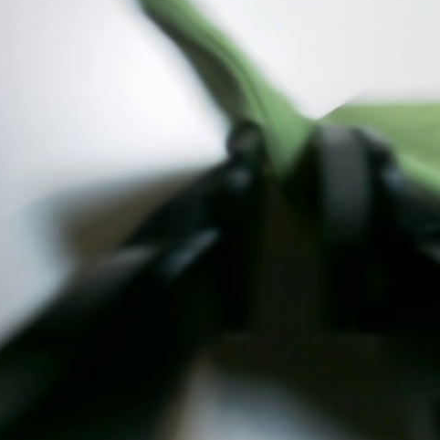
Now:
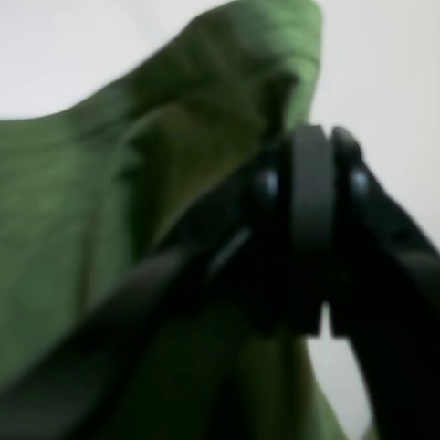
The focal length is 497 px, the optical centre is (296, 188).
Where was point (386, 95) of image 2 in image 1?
out of view
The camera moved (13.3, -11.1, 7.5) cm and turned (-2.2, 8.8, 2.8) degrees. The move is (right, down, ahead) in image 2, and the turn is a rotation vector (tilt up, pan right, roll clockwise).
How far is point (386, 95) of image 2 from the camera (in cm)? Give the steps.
Match in image 1: out of view, so can't triangulate
Estimated depth ≈ 34.4 cm
